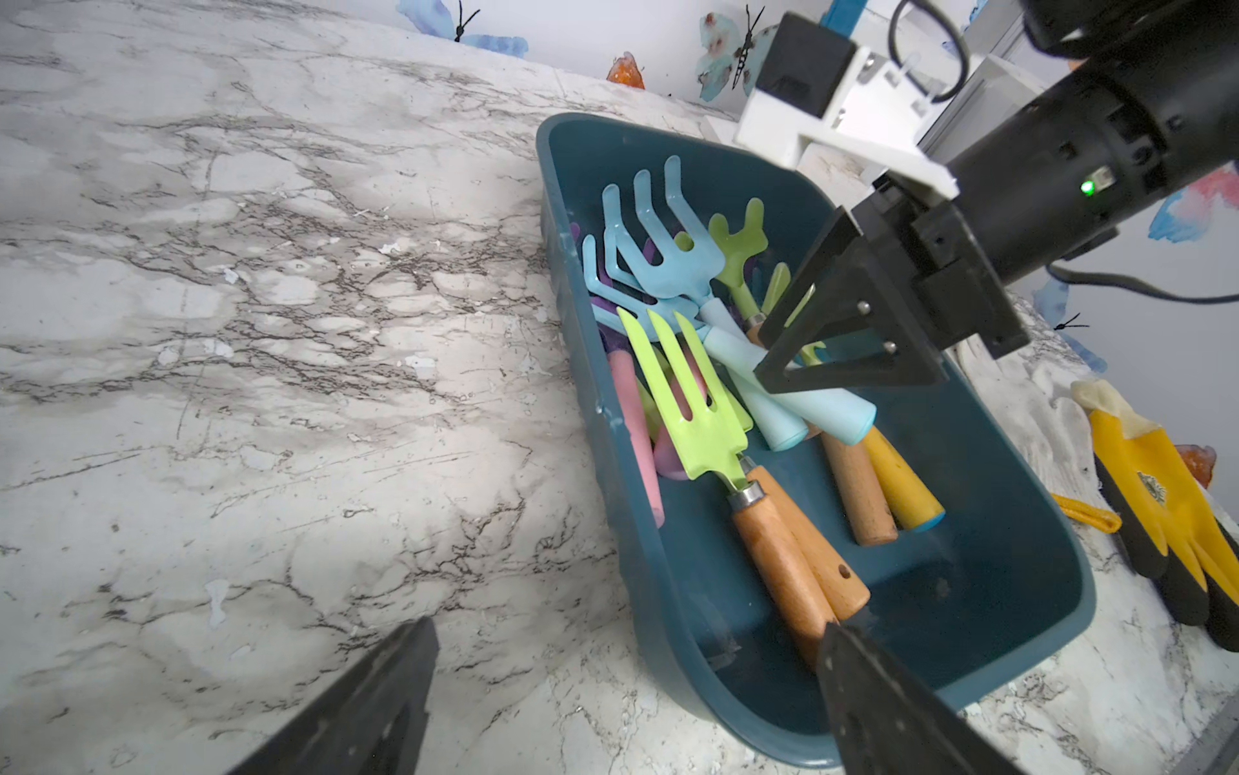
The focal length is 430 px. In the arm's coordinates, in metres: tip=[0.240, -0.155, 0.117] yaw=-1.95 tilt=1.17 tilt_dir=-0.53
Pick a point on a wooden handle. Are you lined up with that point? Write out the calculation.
Wooden handle: pixel (845, 590)
Where the gripper would land, going straight down: (542, 697)
Offset right in the image ≈ 0.132 m
Offset up in the image ≈ 0.040 m
Image right, in the arm's axes = (cos(yaw), sin(yaw)) = (cos(-1.95), sin(-1.95)) = (-0.370, -0.929)
Image up, in the arm's axes = (-sin(yaw), cos(yaw)) = (0.929, -0.370)
Move = offset right * image right + offset up * image up = 0.132 * (-0.370, -0.929) + 0.040 * (0.929, -0.370) = (-0.012, -0.137) m
Goal = tip + move = (0.240, -0.155) + (-0.012, -0.137) = (0.228, -0.292) m
Length of the move = sqrt((-0.012)^2 + (-0.137)^2) = 0.138 m
Lined up (within 0.02 m)? 0.138 >= 0.02, so no
